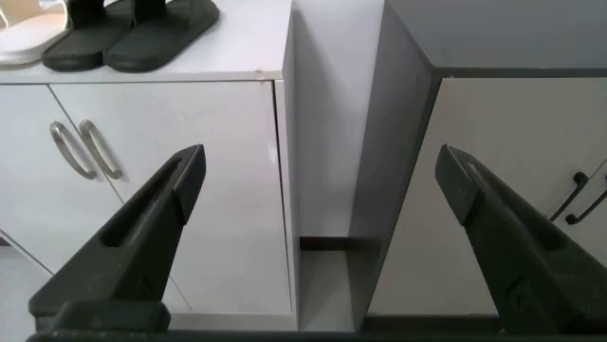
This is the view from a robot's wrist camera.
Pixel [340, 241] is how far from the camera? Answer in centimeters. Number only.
93.8
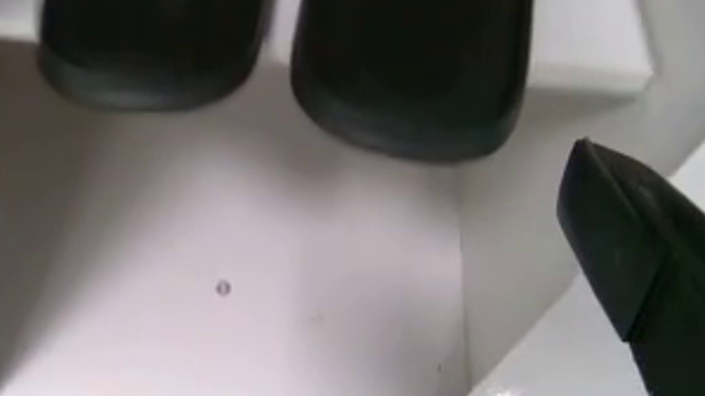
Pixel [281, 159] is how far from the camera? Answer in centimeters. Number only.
44.2
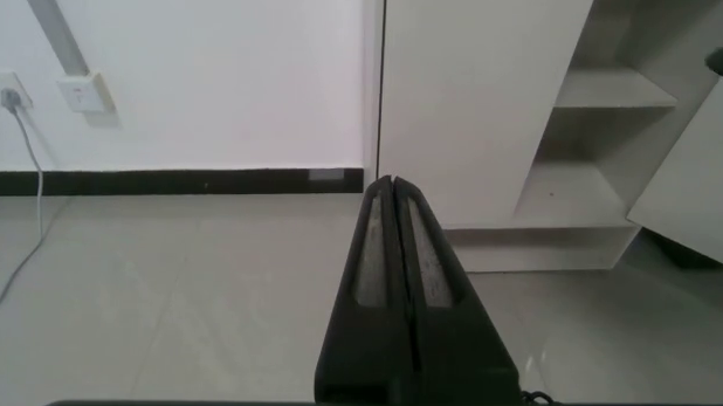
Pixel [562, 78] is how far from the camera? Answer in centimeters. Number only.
46.2
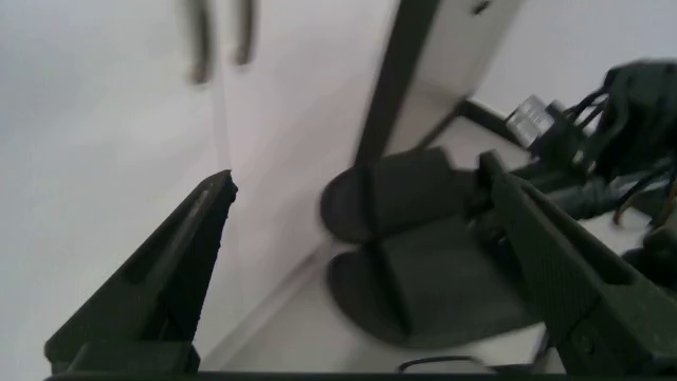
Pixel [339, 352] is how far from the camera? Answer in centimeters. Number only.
71.4
